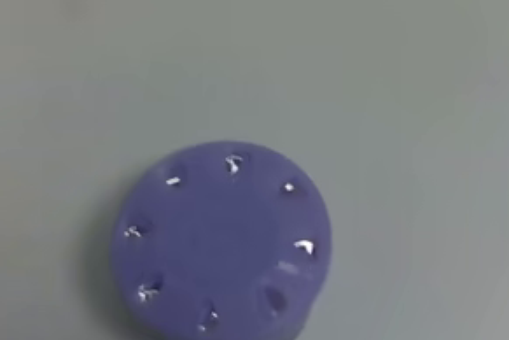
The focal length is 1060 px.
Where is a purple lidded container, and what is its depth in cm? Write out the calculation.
Pixel: (221, 255)
Endpoints: (121, 204), (317, 297)
Size in pixels = √((317 − 121)² + (297 − 204)²) = 217 px
Real size ≈ 7.5 cm
Distance = focal length × real size ÷ size in pixels = 1060 × 7.5 ÷ 217 = 36.6 cm
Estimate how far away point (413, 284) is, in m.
0.420
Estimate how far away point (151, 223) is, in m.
0.366
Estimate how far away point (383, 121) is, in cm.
45.4
